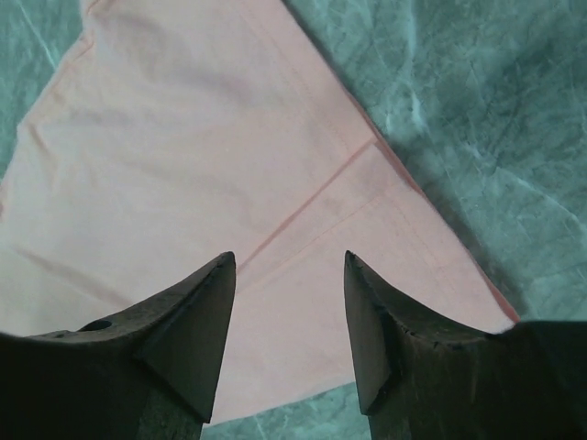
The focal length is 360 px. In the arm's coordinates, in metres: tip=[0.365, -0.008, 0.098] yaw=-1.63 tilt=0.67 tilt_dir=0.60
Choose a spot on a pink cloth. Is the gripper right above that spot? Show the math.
Pink cloth: pixel (193, 133)
Spot straight below the gripper: (355, 204)
Gap right in the picture ≈ -0.120 m
Gap up in the picture ≈ 0.037 m
Picture right, in the arm's axes = (cos(yaw), sin(yaw)) = (cos(-1.63), sin(-1.63)) = (-0.059, -0.998)
Picture up, in the arm's axes = (-sin(yaw), cos(yaw)) = (0.998, -0.059)
Move = gap right × picture right + gap up × picture up = -0.120 × (-0.059, -0.998) + 0.037 × (0.998, -0.059) = (0.044, 0.118) m
New position = tip + move = (0.365, -0.008) + (0.044, 0.118) = (0.409, 0.110) m
Distance to move = √(0.044² + 0.118²) = 0.126 m
Lined up (within 0.02 m)? 0.126 ≥ 0.02, so no
